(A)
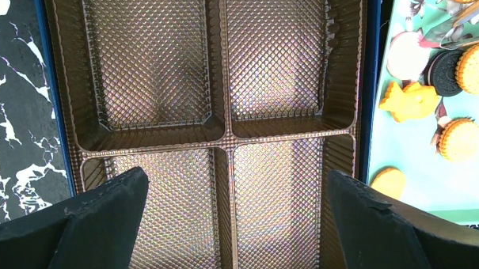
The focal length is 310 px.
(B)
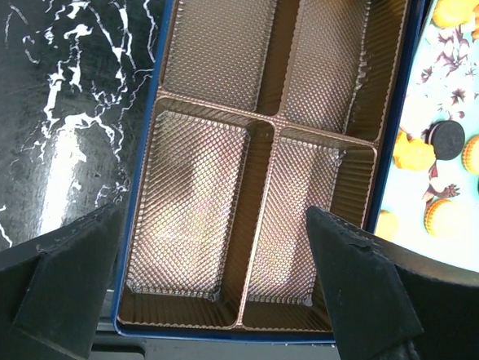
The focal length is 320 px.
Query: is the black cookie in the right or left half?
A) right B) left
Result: A
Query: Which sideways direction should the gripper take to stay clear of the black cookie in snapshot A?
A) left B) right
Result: A
